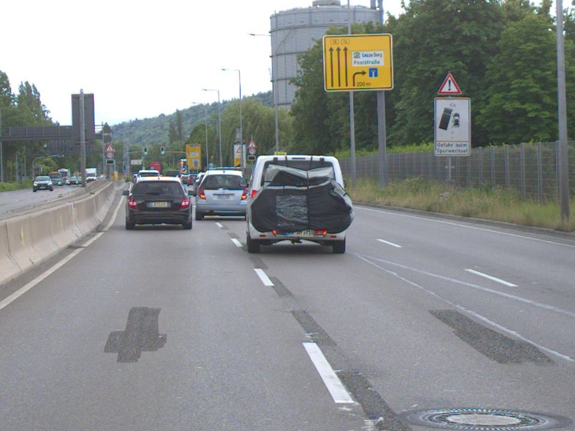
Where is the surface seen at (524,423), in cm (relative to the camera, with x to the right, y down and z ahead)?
(147, 129, 1084)

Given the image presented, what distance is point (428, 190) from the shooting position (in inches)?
2831

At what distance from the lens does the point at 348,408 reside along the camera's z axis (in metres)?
11.4

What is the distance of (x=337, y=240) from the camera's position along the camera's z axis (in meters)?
31.3

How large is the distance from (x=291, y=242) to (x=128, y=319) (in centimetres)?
1352

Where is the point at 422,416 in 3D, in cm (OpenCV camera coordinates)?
(86, 127, 1108)

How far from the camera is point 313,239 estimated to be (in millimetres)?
30875

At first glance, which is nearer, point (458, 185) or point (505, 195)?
point (505, 195)

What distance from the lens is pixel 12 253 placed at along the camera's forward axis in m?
24.1

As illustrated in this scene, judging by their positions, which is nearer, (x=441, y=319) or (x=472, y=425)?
(x=472, y=425)

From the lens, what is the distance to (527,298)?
21.6 m

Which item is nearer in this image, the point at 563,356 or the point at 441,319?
the point at 563,356

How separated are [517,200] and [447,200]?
8.31m

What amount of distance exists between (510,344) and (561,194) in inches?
1273

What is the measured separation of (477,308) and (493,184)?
3842cm

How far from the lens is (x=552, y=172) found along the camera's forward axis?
48888mm

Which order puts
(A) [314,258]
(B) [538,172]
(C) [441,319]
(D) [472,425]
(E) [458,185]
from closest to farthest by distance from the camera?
(D) [472,425]
(C) [441,319]
(A) [314,258]
(B) [538,172]
(E) [458,185]

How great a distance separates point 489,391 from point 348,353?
8.86 ft

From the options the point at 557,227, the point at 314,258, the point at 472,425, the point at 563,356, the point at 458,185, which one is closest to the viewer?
the point at 472,425

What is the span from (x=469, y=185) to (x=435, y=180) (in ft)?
28.3

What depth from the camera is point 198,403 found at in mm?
11561

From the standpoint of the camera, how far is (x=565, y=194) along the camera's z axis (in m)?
47.5

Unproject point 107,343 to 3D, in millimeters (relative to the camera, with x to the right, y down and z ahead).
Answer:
(-1638, 1153, 15664)
